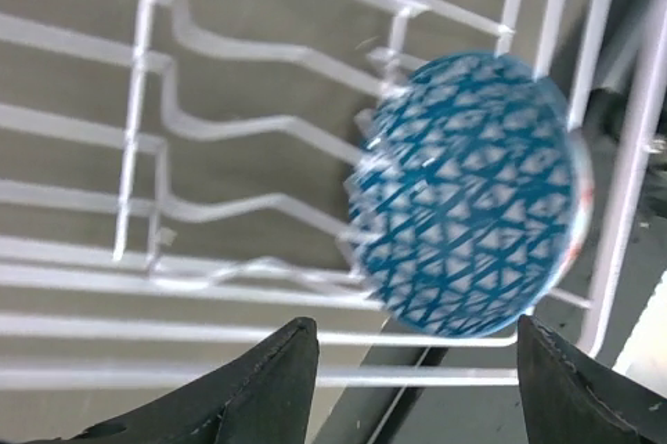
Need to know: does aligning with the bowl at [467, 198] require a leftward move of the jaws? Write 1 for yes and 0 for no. 0
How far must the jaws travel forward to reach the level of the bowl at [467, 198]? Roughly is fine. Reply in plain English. 8 cm or so.
